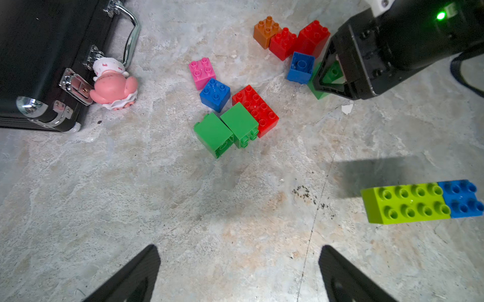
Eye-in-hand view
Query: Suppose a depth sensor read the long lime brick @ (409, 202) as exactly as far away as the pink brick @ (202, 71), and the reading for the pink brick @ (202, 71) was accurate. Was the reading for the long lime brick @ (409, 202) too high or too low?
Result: Too high
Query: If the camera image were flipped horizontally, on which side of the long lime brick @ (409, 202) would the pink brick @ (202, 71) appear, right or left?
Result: Right
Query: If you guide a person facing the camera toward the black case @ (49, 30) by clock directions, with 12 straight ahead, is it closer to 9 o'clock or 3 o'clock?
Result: 3 o'clock
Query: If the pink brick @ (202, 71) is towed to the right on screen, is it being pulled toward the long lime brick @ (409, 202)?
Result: Yes
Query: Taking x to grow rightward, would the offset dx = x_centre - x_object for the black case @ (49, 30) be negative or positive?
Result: Positive
